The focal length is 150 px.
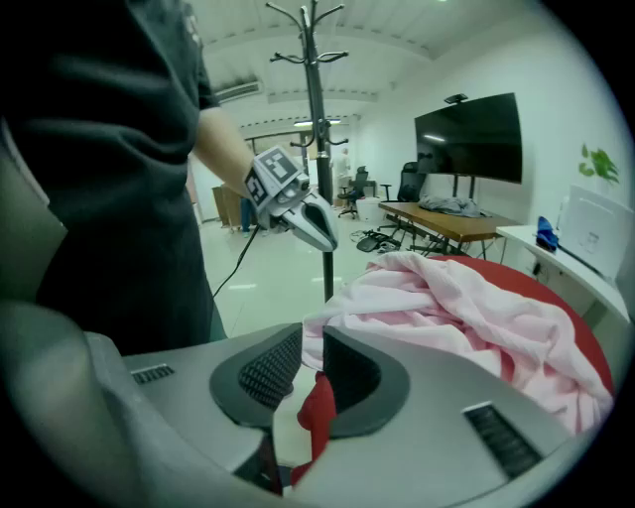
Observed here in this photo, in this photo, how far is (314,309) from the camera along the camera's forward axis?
1.211 m

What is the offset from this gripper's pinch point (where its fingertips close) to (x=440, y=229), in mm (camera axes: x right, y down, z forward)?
(430, -130, 318)

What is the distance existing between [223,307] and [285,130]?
4491 mm

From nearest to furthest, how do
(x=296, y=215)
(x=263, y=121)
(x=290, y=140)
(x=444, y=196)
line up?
1. (x=296, y=215)
2. (x=444, y=196)
3. (x=263, y=121)
4. (x=290, y=140)

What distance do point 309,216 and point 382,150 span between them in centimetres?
359.8

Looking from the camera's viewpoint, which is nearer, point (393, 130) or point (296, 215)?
point (296, 215)

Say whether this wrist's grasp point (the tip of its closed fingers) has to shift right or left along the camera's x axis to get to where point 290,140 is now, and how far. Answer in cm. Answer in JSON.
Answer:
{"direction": "left", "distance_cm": 76.2}

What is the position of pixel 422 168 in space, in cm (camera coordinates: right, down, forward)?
(125.0, -99.8, 141.5)

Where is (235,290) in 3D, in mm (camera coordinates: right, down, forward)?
(-893, 420, 1496)

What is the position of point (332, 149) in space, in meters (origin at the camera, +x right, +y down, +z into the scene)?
(0.457, -2.947, 3.762)

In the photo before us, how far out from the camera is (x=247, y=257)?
2143 mm

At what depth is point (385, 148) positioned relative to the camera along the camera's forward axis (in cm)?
262.3

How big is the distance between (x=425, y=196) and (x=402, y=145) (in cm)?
237.9

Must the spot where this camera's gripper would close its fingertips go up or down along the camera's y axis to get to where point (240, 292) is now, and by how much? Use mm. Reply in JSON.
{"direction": "down", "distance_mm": 376}

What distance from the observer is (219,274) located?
177.0 centimetres

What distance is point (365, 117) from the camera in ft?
9.637

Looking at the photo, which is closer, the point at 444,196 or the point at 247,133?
the point at 444,196

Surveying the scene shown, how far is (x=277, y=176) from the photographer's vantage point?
0.656 ft

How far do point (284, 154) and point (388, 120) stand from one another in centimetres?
353.6

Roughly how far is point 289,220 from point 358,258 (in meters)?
1.606

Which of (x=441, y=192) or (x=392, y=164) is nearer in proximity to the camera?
(x=441, y=192)

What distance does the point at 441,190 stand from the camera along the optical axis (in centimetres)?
159.1

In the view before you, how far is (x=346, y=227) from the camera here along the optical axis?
2.772 meters

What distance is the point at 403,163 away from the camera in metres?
2.261

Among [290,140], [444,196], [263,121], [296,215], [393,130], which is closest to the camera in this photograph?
[296,215]

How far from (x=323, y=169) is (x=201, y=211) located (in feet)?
16.895

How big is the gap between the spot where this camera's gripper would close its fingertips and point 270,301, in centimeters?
136.2
